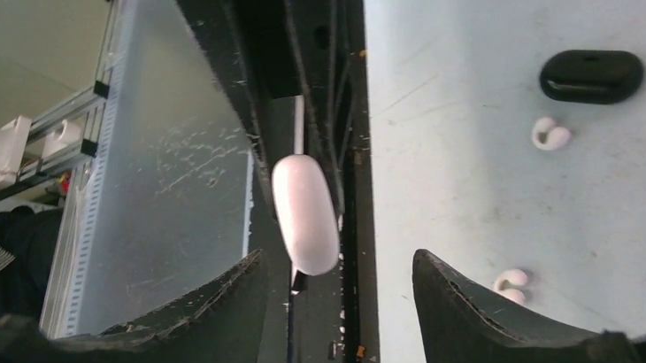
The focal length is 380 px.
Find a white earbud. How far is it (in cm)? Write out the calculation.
Pixel: (549, 136)
Endpoints: (534, 125), (563, 146)
Size in pixels = sqrt((563 - 534)**2 + (146 - 125)**2) = 36 px
True size ~ 2.7 cm
Distance from the camera = focal length * true size / size in pixels = 380 * 2.7 / 36 = 28.5 cm
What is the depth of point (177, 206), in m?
0.513
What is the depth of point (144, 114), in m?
0.628
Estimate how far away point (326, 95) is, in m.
0.167
